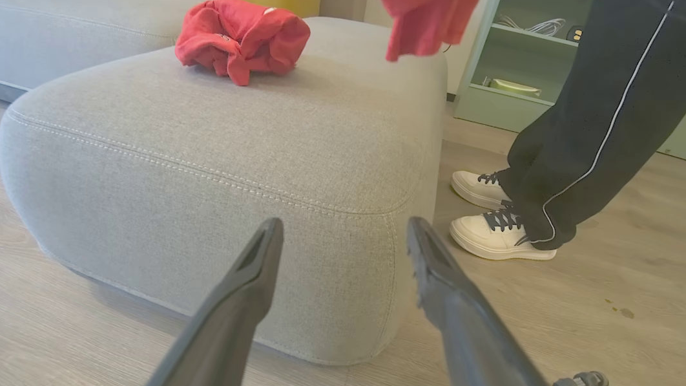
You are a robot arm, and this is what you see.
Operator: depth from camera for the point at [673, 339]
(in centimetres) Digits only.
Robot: 64.9
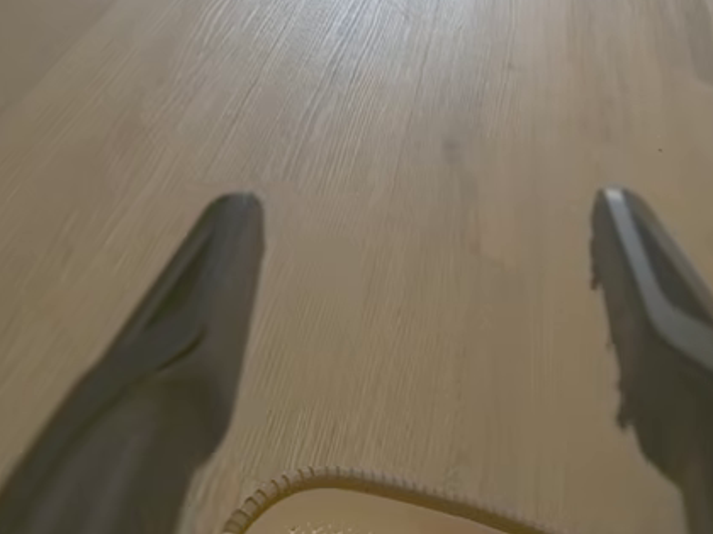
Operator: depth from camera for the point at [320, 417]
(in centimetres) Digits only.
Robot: 70.8
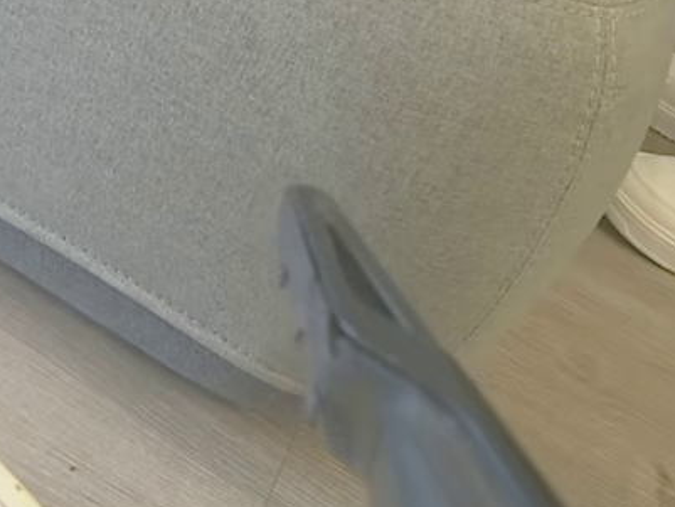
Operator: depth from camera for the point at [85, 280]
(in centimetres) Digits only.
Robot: 43.5
